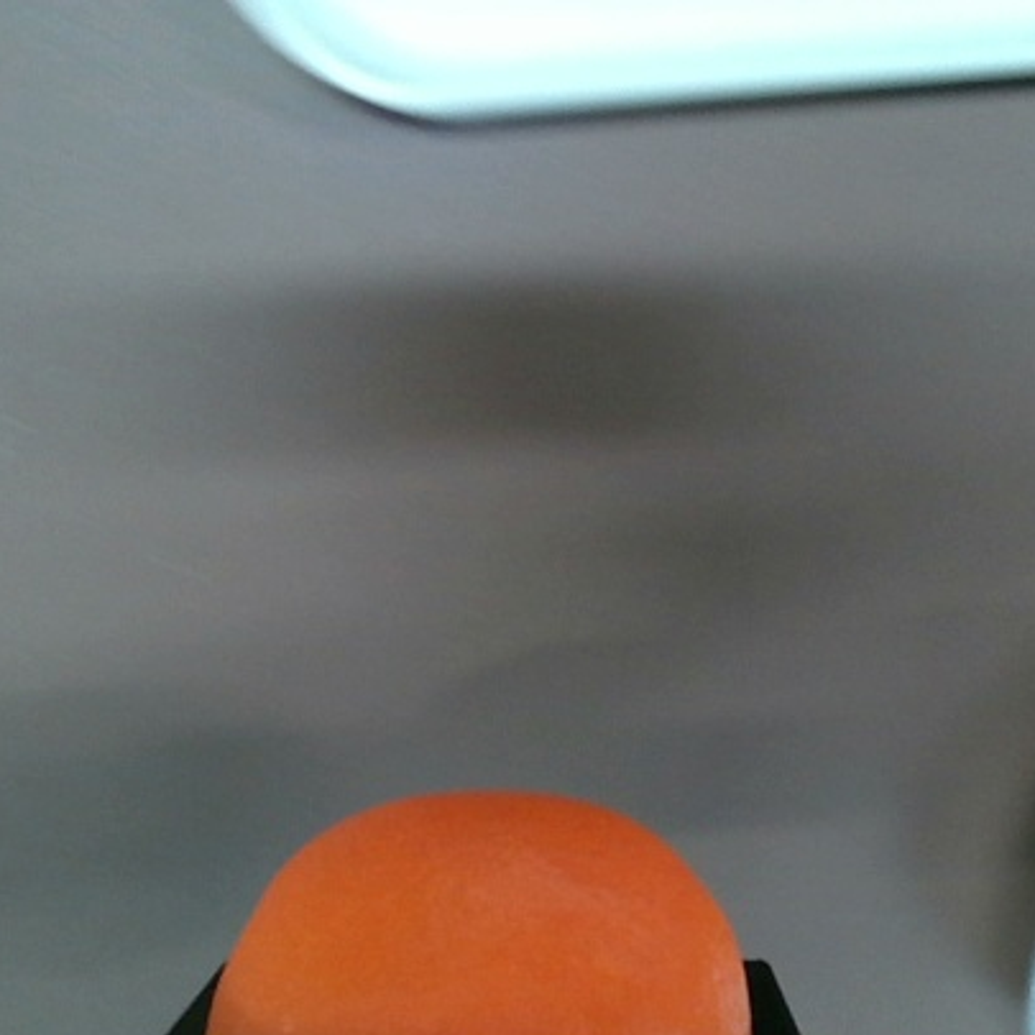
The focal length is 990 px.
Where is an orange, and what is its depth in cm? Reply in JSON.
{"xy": [479, 1023], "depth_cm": 11.1}
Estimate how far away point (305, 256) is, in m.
0.183
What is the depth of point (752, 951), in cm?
27.2
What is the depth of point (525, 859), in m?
0.125
